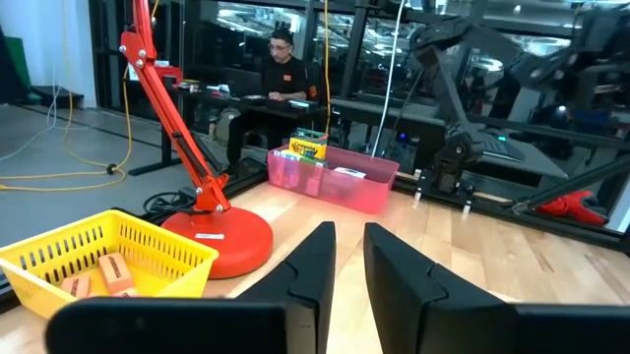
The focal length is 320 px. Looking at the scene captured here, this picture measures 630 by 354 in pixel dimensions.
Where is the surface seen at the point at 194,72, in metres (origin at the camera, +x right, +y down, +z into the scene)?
(-1.186, -1.039, 3.044)

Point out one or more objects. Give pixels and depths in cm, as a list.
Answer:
- table (472, 265): 48.7 cm

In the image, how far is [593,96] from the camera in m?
0.45

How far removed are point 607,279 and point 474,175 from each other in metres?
0.55

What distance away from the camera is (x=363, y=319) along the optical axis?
346mm

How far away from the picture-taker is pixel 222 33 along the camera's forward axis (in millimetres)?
3350

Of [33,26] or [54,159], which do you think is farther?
[33,26]

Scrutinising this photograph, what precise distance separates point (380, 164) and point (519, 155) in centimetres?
59.9

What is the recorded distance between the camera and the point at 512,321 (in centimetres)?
3.6

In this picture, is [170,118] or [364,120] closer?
[170,118]

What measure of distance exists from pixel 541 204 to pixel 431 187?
9.14 inches

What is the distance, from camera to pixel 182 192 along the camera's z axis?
1.519 feet

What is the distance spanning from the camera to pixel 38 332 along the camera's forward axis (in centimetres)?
27.0

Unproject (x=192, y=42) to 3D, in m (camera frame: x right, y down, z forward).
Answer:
(-1.319, -1.448, 3.326)

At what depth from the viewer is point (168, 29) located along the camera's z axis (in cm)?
344.0

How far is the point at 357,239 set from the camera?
511mm

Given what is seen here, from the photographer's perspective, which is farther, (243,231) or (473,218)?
(473,218)

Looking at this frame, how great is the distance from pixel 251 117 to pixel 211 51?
3.838 ft
